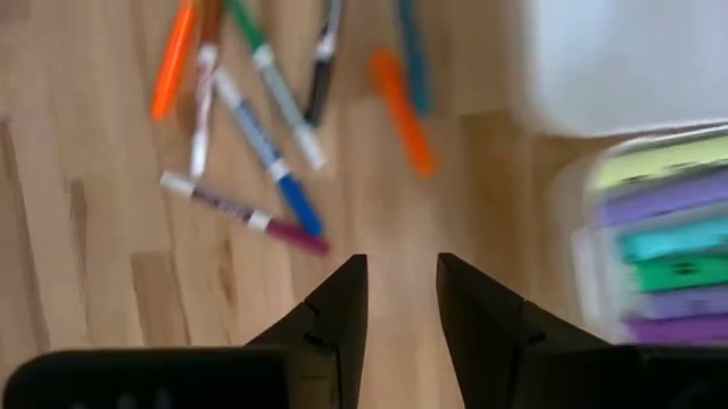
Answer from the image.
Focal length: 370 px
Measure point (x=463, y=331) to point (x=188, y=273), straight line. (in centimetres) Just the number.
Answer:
26.0
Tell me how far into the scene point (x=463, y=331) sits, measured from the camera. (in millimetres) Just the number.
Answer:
82
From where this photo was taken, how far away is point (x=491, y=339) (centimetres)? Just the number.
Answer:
6.8
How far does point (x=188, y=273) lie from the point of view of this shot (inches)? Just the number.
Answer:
11.2
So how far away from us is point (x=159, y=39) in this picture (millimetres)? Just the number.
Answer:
270
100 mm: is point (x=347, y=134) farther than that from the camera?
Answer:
Yes.
